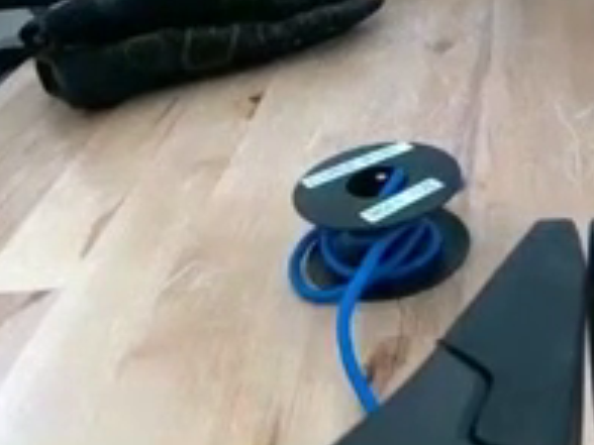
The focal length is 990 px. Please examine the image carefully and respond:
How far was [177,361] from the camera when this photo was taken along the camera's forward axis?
384 millimetres

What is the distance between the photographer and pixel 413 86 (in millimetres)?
547

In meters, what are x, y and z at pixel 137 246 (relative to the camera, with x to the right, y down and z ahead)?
(-0.067, 0.009, 0.460)

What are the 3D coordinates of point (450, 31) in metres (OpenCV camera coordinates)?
(0.096, -0.119, 0.601)

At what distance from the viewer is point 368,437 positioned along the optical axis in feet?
0.21

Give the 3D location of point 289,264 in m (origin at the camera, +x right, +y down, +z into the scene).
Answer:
(-0.001, 0.017, 0.421)

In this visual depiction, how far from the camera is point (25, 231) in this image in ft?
1.61

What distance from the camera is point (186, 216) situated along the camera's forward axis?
47.5 cm

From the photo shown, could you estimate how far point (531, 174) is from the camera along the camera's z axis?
444 mm

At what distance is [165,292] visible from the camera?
425mm

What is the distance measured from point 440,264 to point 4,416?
6.51 inches

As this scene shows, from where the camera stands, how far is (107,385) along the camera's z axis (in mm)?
381

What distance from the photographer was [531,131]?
0.48 meters
